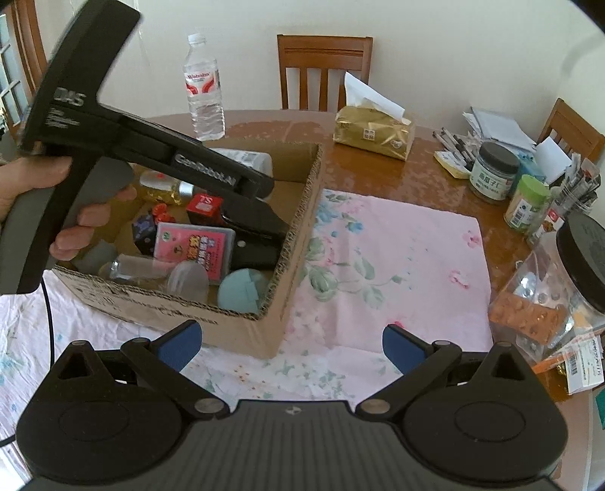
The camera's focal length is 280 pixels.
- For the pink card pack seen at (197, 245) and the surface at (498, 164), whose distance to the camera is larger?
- The surface at (498, 164)
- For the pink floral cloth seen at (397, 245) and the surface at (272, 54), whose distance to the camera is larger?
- The surface at (272, 54)
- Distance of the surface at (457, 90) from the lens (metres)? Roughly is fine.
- 0.91 metres
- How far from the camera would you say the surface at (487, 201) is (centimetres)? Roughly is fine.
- 36 centimetres
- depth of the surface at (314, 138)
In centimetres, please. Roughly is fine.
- 49 centimetres
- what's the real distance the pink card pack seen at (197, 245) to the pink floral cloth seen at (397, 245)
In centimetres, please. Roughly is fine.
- 22 centimetres
